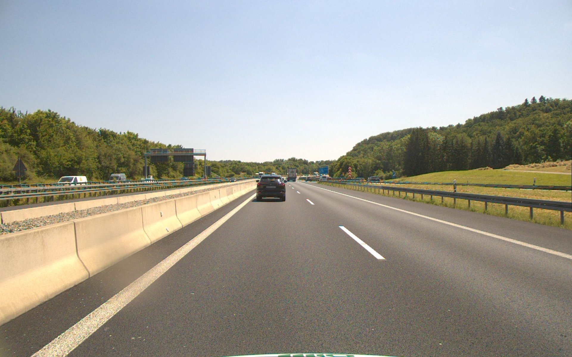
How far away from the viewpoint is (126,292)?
629 cm

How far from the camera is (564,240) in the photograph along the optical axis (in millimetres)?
11782

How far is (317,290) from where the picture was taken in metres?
6.48

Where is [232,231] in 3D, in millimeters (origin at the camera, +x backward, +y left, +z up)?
(-13198, 1603, -1461)

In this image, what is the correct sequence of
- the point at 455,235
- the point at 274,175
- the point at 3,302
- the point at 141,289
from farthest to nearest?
the point at 274,175, the point at 455,235, the point at 141,289, the point at 3,302

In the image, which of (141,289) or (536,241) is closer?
(141,289)

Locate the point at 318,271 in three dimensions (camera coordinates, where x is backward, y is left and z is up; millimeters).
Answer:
(-7797, -443, -1483)

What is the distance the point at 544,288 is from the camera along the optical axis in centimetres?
669

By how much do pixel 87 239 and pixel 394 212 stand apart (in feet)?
49.8

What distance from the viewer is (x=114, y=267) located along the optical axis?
25.7ft

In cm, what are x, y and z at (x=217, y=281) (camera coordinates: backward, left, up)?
(-701, 107, -147)

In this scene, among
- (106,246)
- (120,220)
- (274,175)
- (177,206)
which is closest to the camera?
(106,246)

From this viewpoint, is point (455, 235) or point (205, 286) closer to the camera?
point (205, 286)

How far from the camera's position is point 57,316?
16.7ft

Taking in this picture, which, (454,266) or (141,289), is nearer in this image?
(141,289)

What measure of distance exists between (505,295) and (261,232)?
7.60 m

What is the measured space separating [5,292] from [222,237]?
6.94 meters

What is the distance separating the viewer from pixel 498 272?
770 cm

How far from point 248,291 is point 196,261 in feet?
8.00

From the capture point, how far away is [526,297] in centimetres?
620

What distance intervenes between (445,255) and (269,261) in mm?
3535

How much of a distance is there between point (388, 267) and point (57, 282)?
5.05 metres

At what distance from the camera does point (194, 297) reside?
6.04 metres
